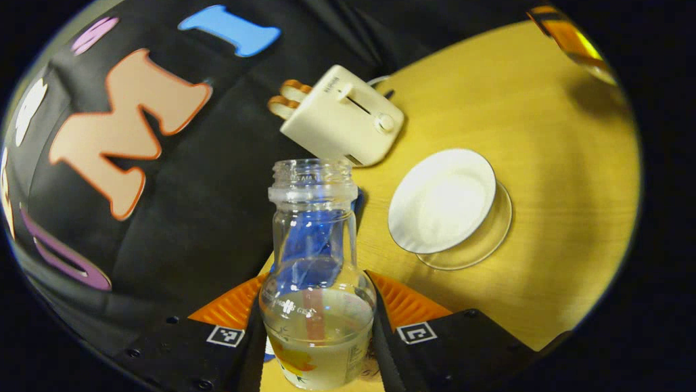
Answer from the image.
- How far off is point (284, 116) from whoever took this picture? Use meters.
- Depth: 0.375 m.
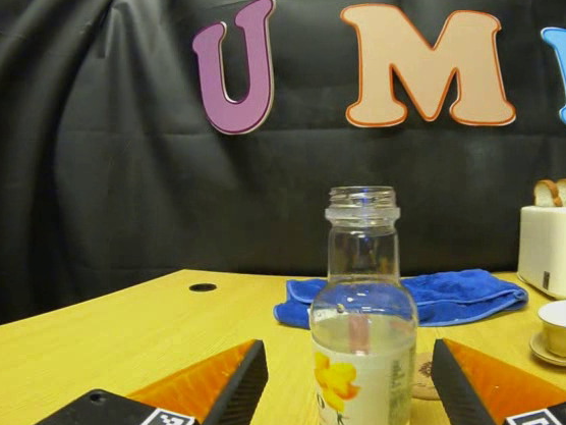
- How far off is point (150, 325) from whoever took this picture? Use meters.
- Depth: 0.466 m.
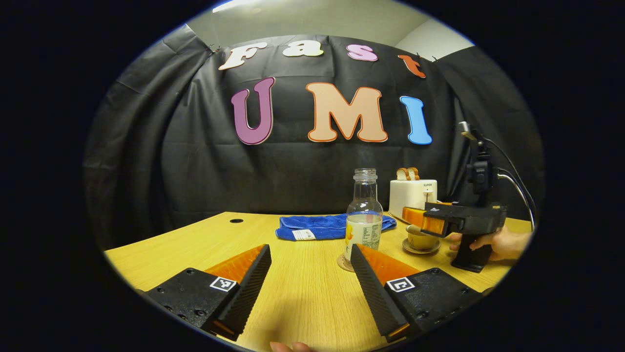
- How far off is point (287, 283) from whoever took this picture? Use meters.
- Depth: 0.193 m.
